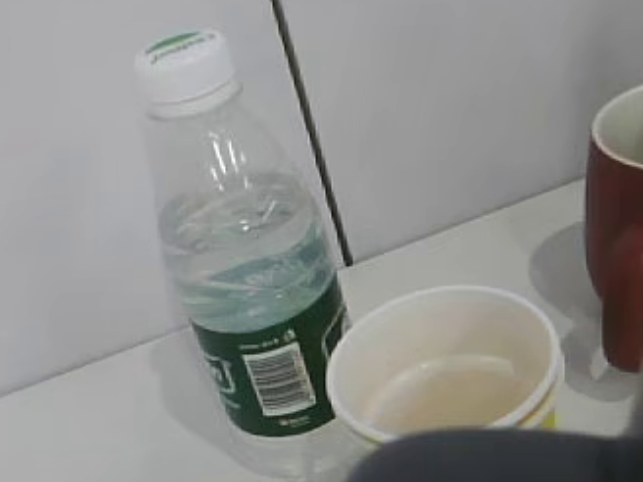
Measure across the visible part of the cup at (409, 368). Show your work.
Real size: about 7.0 cm
Opposite edges: (328, 379), (559, 349)
Size in the image = sqrt((559 - 328)^2 + (379 - 349)^2) = 233 px
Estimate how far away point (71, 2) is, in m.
0.394
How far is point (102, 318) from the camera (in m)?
0.469
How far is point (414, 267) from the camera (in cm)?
48.0
